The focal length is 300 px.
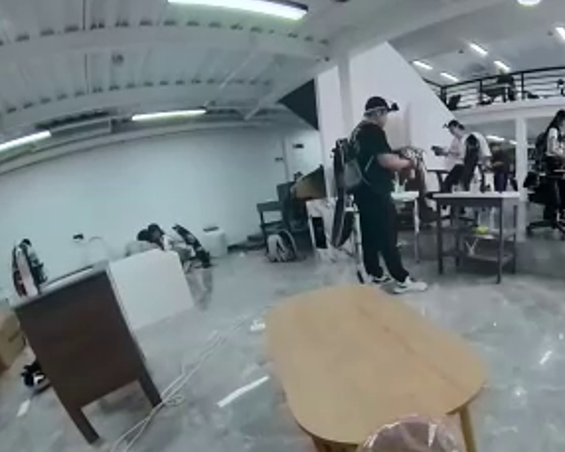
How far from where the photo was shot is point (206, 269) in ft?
17.839

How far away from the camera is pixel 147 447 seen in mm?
1266

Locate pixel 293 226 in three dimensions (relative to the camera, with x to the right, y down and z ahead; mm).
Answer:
(181, -3, 5373)

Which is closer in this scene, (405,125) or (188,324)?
(188,324)

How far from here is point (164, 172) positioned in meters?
6.588

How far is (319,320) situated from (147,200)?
614.0 cm

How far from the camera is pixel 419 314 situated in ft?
3.034

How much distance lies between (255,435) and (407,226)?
2983 mm

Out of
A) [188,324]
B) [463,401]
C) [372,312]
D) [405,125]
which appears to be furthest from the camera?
[405,125]

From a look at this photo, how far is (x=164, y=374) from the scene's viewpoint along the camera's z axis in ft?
6.471

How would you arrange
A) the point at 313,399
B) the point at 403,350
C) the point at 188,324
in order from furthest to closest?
the point at 188,324 → the point at 403,350 → the point at 313,399

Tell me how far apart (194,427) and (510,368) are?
1630 millimetres

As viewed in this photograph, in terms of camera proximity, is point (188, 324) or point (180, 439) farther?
point (188, 324)

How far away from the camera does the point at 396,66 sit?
4.686 metres

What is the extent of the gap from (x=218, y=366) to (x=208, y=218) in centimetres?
519.3

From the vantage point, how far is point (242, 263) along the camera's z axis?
5.298 meters

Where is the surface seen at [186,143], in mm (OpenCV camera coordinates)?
(-1984, -1705, 6728)

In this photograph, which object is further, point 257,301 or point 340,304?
point 257,301

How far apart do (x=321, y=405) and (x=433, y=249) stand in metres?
3.102

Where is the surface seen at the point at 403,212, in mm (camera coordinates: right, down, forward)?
(1409, -217, 3468)

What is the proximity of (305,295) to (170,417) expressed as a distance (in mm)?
983

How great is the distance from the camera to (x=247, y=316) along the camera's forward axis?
2682mm

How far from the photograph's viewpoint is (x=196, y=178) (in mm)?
6789
